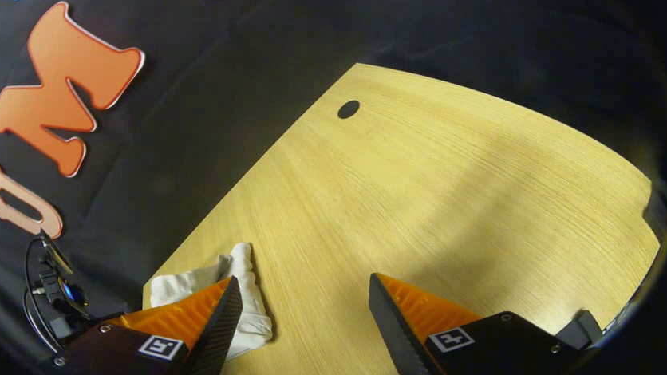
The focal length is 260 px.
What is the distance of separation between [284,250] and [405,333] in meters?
0.344

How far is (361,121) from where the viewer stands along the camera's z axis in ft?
1.514

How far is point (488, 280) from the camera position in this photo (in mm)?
207

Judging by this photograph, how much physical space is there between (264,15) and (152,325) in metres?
0.590

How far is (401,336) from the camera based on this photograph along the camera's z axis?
0.088 m

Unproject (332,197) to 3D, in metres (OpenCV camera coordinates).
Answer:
(-0.002, 0.018, 0.408)

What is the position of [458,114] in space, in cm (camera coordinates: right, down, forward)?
(18.8, -11.6, 33.1)

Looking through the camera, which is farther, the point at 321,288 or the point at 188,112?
the point at 188,112

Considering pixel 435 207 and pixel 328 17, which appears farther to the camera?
pixel 328 17

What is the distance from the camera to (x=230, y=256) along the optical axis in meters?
0.449

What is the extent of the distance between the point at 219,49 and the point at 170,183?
0.370 meters

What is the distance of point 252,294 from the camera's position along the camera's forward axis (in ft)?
1.196

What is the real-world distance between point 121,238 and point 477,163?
2.698 ft

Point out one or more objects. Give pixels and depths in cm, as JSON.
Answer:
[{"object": "trousers", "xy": [246, 288], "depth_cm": 37.1}, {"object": "table", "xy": [462, 181], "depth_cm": 28.4}]

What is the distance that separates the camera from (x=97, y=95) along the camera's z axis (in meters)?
0.303

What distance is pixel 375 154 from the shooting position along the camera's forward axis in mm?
399

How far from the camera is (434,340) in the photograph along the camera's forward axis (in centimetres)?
7.3
